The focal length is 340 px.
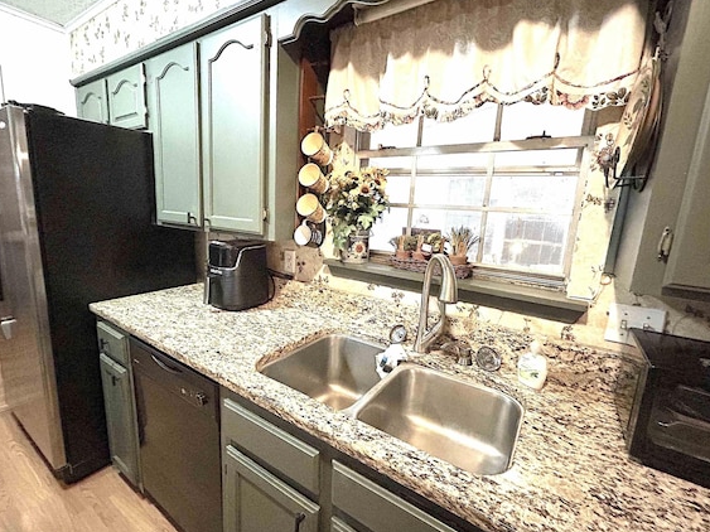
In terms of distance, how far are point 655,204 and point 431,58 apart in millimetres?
828

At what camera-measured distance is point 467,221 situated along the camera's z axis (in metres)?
1.37

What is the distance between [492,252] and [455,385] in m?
0.54

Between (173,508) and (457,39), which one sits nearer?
(457,39)

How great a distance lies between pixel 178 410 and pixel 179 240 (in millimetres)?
1013

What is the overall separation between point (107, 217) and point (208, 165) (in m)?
0.55

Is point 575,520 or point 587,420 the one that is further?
point 587,420

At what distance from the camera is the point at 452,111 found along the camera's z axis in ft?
3.77

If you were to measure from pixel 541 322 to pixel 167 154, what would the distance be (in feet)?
5.86

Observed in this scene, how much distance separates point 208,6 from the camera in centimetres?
156

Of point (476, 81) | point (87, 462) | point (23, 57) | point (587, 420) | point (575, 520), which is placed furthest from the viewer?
point (23, 57)

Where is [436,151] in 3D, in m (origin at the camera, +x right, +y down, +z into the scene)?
(0.33, -0.46, 1.38)

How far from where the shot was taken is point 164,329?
1.27 m

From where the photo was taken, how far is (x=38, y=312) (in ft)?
4.56

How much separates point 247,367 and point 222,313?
545mm

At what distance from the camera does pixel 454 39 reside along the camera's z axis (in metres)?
1.12

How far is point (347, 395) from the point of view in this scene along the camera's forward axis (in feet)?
4.40

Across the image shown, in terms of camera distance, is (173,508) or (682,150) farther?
(173,508)

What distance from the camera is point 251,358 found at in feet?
3.57

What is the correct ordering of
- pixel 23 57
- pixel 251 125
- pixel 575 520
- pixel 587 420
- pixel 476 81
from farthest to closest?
pixel 23 57 → pixel 251 125 → pixel 476 81 → pixel 587 420 → pixel 575 520

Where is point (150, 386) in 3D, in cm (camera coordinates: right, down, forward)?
(-81, 47, 129)

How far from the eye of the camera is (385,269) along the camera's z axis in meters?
1.40

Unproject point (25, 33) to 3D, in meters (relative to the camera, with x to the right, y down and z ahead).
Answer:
(-2.30, -1.63, 2.23)
